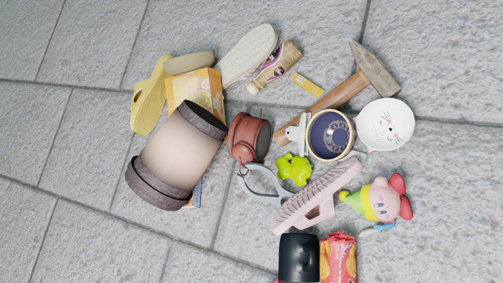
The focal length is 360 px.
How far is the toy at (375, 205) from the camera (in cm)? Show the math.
Endpoints: (340, 201), (402, 176)
Real size ≈ 13.5 cm
Size in the image = √((402 - 340)² + (201 - 176)²) = 67 px
Depth = focal length × real size / size in the image = 360 × 13.5 / 67 = 72.5 cm
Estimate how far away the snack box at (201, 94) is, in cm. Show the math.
Endpoints: (166, 96), (224, 96)
Real size ≈ 15.7 cm
Size in the image = 224 - 166 = 58 px
Depth = focal length × real size / size in the image = 360 × 15.7 / 58 = 97.4 cm
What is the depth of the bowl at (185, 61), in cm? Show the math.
Endpoints: (164, 69), (214, 56)
Real size ≈ 14.9 cm
Size in the image = √((214 - 164)² + (69 - 56)²) = 52 px
Depth = focal length × real size / size in the image = 360 × 14.9 / 52 = 103.2 cm
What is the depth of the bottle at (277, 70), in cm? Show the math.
Endpoints: (248, 91), (296, 46)
Real size ≈ 17.2 cm
Size in the image = √((296 - 248)² + (91 - 46)²) = 66 px
Depth = focal length × real size / size in the image = 360 × 17.2 / 66 = 93.8 cm
